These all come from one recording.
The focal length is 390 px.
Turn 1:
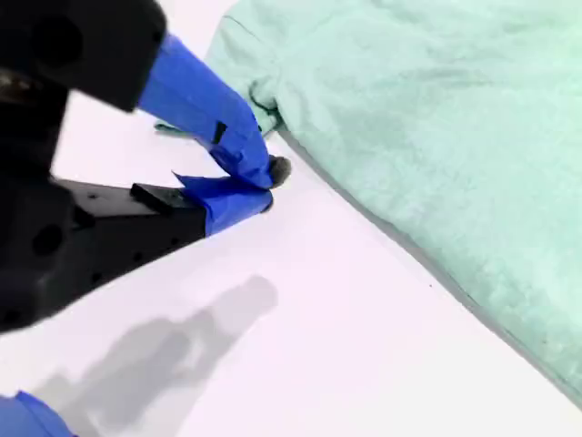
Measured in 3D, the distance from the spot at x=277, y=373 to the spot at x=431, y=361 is five centimetres.
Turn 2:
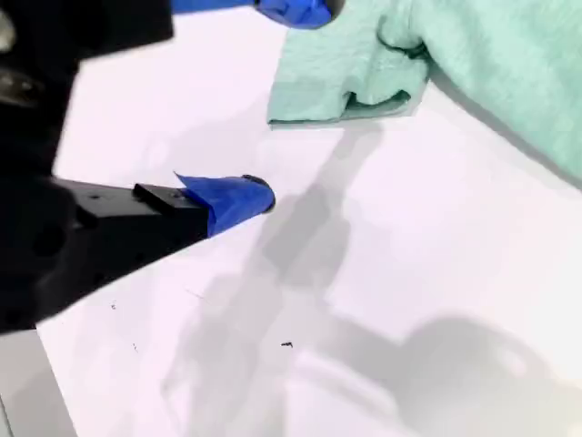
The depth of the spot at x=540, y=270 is eleven centimetres.
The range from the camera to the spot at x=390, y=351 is thirteen centimetres.
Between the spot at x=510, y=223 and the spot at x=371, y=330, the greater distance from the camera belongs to the spot at x=371, y=330.
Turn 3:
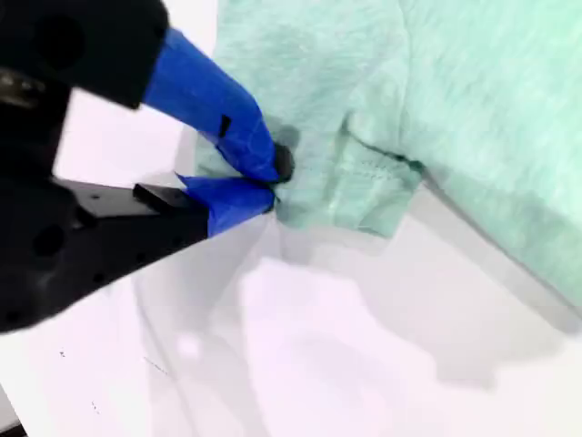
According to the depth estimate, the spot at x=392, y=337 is ten centimetres from the camera.
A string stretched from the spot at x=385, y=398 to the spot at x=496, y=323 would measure four centimetres.
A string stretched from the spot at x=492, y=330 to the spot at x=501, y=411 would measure two centimetres.
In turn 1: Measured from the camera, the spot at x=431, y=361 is thirteen centimetres away.
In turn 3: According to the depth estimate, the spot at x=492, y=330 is nine centimetres from the camera.
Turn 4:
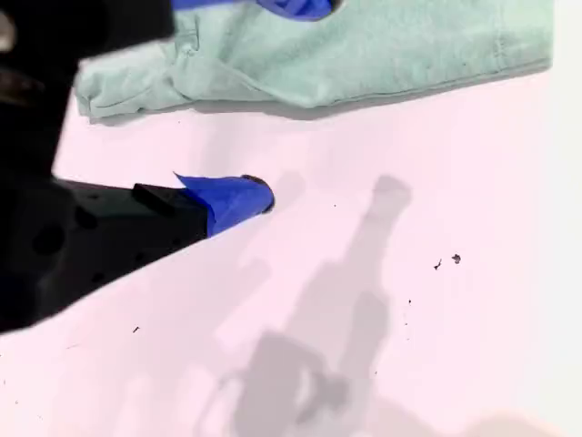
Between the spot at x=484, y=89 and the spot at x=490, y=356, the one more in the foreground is the spot at x=490, y=356.
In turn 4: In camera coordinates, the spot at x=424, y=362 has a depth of fourteen centimetres.
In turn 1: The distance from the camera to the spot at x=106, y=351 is seventeen centimetres.
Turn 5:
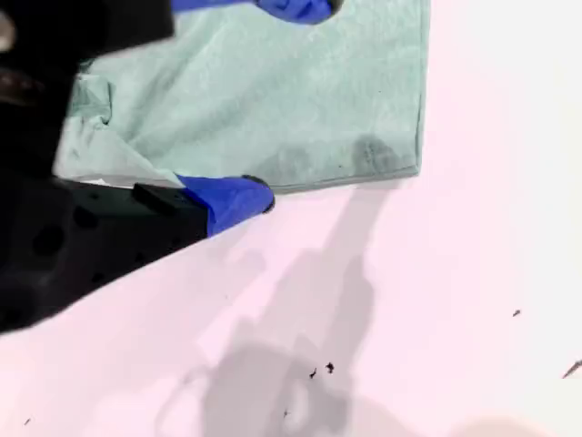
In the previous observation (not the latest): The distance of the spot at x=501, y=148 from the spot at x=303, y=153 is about nine centimetres.
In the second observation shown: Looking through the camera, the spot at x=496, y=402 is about eleven centimetres away.
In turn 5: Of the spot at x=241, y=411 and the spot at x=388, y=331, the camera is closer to the spot at x=388, y=331.
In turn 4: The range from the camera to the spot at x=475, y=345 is thirteen centimetres.
